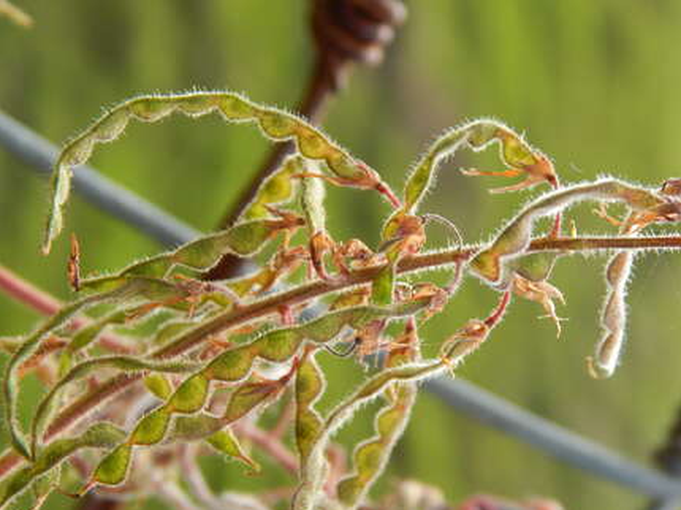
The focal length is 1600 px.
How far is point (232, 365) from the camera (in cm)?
14.0
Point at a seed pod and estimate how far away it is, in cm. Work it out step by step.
Pixel: (200, 108)
Edge pixels: (60, 152), (368, 168)
Size in the image = √((368 − 60)² + (168 − 152)²) = 308 px
Actual size ≈ 2.8 cm
Depth = focal length × actual size ÷ size in the image = 1600 × 2.8 ÷ 308 = 14.5 cm
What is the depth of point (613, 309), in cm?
14.7
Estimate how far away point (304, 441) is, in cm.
14.3
